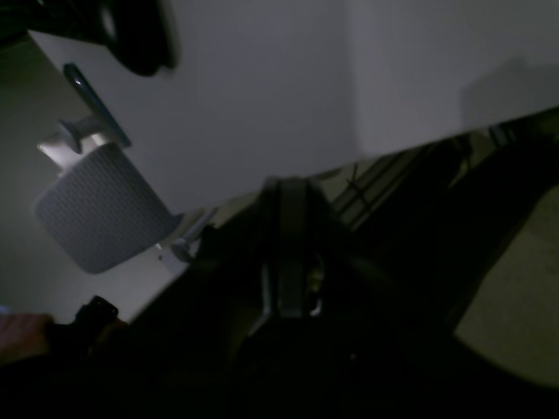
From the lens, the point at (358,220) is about 2 feet away.
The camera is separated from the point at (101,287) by 11 feet.
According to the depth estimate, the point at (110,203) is 4 feet from the camera.
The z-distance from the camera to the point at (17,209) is 10 feet.
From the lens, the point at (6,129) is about 10 feet away.
